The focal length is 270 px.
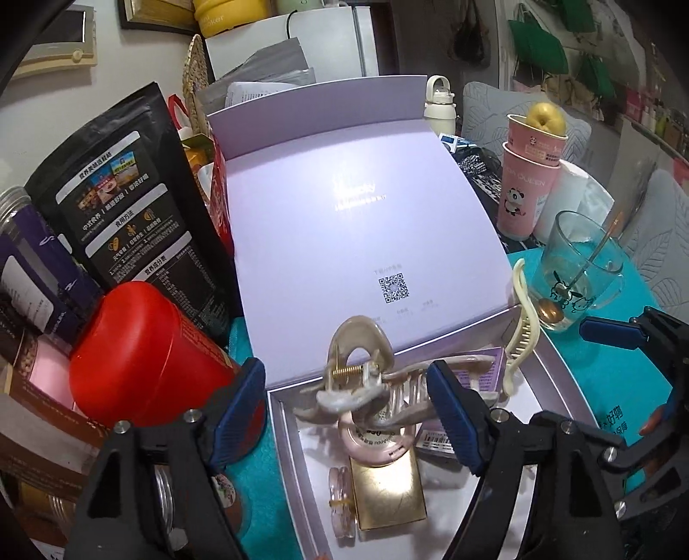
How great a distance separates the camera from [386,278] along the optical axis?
0.629 feet

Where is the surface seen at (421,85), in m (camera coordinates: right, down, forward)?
(0.082, -0.216, 0.207)

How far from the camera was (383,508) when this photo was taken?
4.88 inches

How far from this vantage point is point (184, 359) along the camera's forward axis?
0.13 metres

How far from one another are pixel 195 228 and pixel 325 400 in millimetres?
180

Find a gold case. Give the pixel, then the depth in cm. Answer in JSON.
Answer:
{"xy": [387, 491], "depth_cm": 13.1}

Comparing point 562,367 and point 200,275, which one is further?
point 200,275

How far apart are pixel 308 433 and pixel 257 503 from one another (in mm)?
82

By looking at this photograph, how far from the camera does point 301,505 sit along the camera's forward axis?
135mm

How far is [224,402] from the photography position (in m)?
0.08

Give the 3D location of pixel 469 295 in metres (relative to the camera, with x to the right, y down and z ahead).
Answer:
(0.098, 0.003, 0.188)

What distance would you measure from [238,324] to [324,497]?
0.664 feet

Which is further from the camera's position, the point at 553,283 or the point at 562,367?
the point at 553,283

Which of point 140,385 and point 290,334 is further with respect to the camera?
point 290,334

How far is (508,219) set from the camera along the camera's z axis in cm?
31.5

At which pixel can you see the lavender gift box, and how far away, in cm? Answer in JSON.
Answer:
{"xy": [344, 241], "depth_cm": 20.0}

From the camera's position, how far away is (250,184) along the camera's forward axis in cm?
21.7

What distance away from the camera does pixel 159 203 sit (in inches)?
6.45

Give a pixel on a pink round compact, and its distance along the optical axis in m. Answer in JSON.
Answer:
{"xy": [374, 444], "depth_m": 0.136}

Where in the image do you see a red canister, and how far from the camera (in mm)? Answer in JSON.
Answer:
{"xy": [141, 357], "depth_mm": 103}

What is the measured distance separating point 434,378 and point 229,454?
0.279 ft
